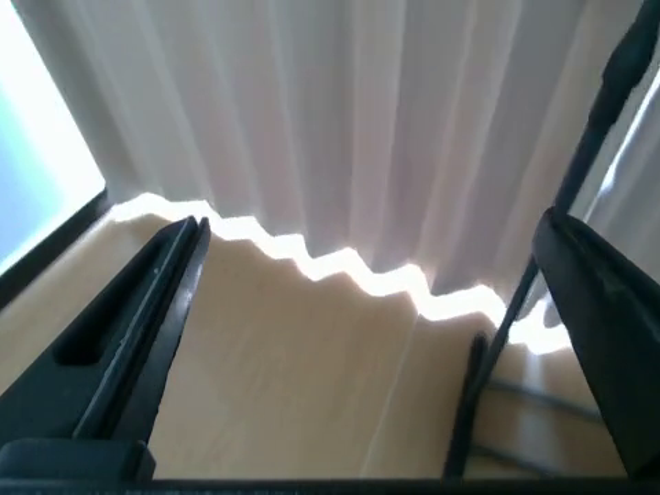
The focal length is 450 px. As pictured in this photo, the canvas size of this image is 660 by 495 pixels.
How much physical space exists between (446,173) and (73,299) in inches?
42.32

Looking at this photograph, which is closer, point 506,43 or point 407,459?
point 506,43

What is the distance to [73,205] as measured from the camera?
137.7 centimetres

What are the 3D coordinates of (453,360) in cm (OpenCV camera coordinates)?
(30.5, 28.0, 109.7)

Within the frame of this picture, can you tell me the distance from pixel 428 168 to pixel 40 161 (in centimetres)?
104.9

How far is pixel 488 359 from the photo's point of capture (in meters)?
1.014

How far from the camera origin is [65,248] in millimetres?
1364

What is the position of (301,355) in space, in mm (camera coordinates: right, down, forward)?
(-71, 274, 1137)

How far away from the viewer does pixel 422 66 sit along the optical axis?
2.676ft

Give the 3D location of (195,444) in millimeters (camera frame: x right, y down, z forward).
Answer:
(-306, 452, 1022)

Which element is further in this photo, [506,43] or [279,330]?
[279,330]

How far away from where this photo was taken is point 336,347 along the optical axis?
45.06 inches

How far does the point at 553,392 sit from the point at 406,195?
0.570 metres

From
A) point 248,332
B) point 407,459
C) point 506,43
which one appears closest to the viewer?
point 506,43

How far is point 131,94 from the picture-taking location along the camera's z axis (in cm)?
118.5

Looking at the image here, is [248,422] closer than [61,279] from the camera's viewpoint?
Yes

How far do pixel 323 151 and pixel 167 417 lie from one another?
728 mm

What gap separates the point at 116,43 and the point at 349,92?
61.1 cm

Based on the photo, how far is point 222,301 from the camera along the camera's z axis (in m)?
1.267

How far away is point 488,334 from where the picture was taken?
1.134 metres

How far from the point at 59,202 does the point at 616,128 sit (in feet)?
4.635

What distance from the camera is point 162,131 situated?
1238mm

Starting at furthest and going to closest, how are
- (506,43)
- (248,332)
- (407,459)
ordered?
(248,332), (407,459), (506,43)
